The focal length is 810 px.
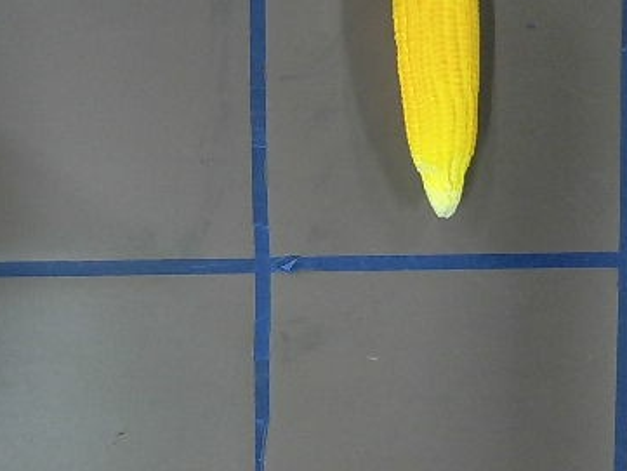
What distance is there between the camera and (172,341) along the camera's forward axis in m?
0.52

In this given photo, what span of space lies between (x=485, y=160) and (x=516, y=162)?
0.067 feet

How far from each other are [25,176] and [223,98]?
0.448 ft

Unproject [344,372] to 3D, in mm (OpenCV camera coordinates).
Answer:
(20, 90, 532)

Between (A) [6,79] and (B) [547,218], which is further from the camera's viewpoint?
(B) [547,218]

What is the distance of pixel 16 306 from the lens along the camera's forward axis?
0.51 m

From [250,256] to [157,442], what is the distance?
13.7 centimetres

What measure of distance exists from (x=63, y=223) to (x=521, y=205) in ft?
0.97

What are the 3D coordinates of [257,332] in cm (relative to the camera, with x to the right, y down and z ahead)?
(-3.6, 6.4, 52.5)

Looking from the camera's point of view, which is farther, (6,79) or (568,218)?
(568,218)

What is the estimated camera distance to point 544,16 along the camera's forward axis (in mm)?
533

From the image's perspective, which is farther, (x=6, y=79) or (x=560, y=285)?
(x=560, y=285)

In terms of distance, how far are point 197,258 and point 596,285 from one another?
0.859 ft

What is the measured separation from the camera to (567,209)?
0.54 m

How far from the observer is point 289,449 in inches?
20.87

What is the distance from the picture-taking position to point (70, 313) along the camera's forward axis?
1.679 ft

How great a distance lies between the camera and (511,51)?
1.745 ft

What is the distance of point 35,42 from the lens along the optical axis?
0.50 metres

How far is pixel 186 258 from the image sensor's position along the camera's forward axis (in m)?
0.52

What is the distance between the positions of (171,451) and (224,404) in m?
0.05

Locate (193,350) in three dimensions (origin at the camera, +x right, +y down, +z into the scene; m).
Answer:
(-0.078, 0.075, 0.521)
